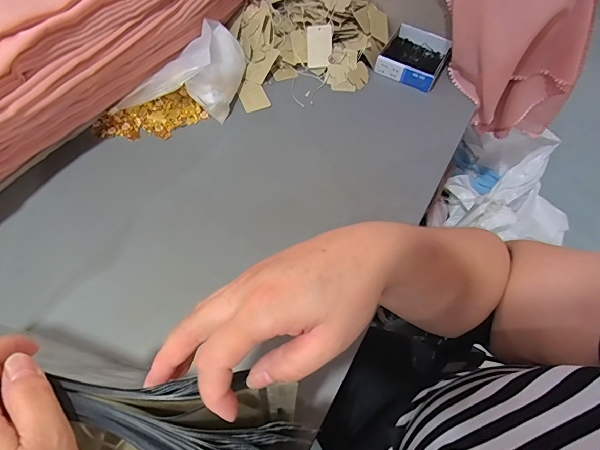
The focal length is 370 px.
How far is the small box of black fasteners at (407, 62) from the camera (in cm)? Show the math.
Endpoints: (385, 45), (443, 69)
True size ≈ 10.5 cm
Size in pixels = √((443 - 385)² + (69 - 45)²) = 63 px
Depth = focal length · true size / size in pixels = 370 · 10.5 / 63 = 61.7 cm
